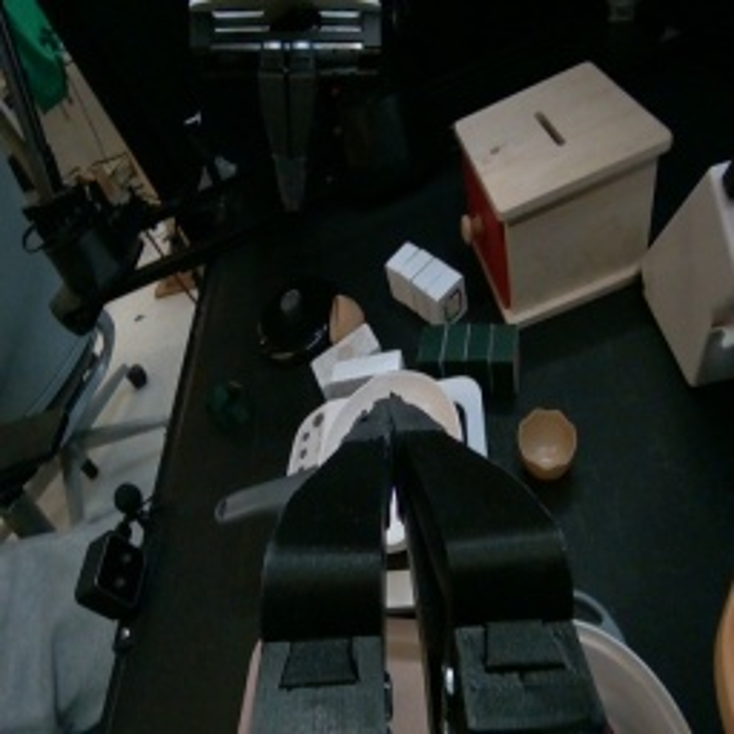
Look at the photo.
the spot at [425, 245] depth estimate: 57.8 cm.
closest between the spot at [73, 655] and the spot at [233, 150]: The spot at [73, 655].
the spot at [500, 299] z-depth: 46.6 cm.
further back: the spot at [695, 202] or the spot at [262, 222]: The spot at [262, 222].
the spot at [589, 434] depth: 37.3 cm.
